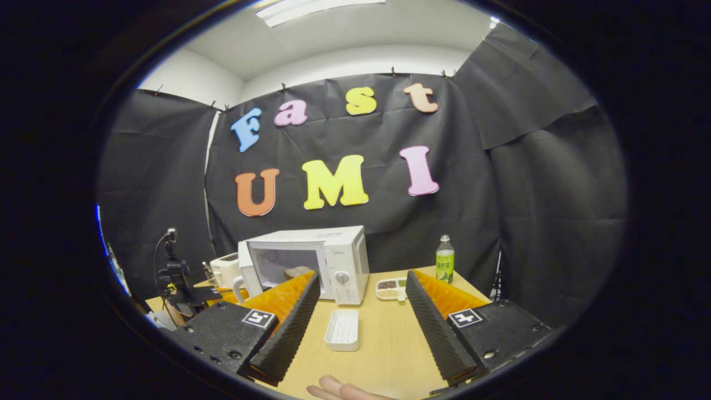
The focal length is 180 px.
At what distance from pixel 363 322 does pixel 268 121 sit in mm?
1281

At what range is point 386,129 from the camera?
2.935 feet

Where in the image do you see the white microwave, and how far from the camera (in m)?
(339,250), 0.471 m

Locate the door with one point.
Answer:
(243, 266)

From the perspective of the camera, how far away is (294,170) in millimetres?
945

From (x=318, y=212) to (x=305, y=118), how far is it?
2.183ft

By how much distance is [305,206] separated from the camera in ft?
3.037

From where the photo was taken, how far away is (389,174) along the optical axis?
874 mm

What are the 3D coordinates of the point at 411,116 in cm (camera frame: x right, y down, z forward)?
(30.8, -55.9, 87.0)

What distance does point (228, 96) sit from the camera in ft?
3.990

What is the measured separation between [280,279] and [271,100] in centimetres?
127.2

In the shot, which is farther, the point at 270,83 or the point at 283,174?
the point at 270,83

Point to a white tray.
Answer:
(343, 330)

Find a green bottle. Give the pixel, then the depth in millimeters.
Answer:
(444,265), 504 millimeters

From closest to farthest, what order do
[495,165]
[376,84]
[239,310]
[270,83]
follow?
[239,310]
[495,165]
[376,84]
[270,83]

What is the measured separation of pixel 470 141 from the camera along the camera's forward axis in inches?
31.36

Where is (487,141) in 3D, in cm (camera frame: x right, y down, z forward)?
(71.5, -38.6, 73.3)

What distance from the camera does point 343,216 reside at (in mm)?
901

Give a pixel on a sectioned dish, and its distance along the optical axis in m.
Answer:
(389, 288), 0.568 m

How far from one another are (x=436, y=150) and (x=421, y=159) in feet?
0.337

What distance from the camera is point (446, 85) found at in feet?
2.713

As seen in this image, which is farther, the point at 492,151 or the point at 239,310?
the point at 492,151

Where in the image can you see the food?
(297,273)
